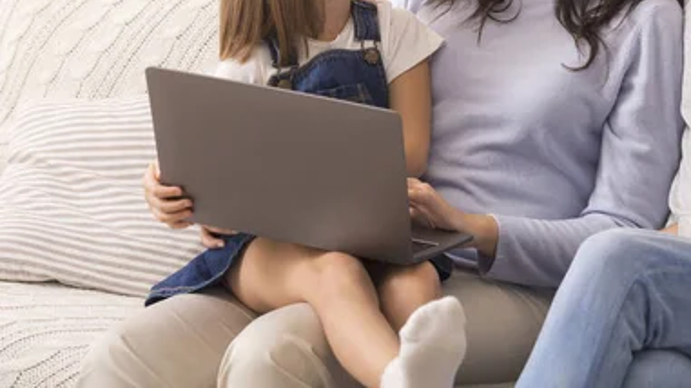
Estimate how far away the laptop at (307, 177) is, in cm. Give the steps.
Edge pixels: (160, 174), (469, 236)
Actual size ≈ 34.3 cm
Size in the image = √((469 - 160)² + (236 - 174)²) = 315 px
Focal length ≈ 2850 px
Distance = focal length × actual size / size in the image = 2850 × 34.3 / 315 = 310.3 cm
